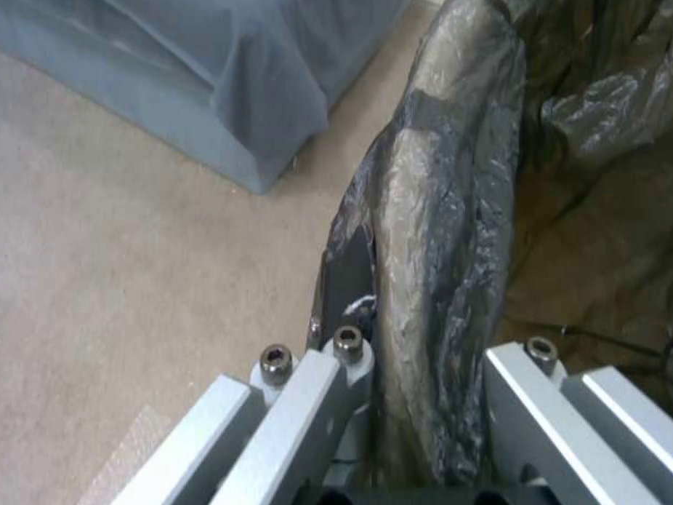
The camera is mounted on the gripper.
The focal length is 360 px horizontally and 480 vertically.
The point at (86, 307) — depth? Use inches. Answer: 23.3 in
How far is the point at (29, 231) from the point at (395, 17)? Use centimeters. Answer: 87.6 cm
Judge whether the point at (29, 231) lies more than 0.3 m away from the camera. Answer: yes
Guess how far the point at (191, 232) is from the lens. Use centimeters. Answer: 67.5 cm
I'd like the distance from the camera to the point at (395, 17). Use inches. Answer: 35.8 in
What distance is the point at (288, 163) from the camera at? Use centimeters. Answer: 76.1 cm
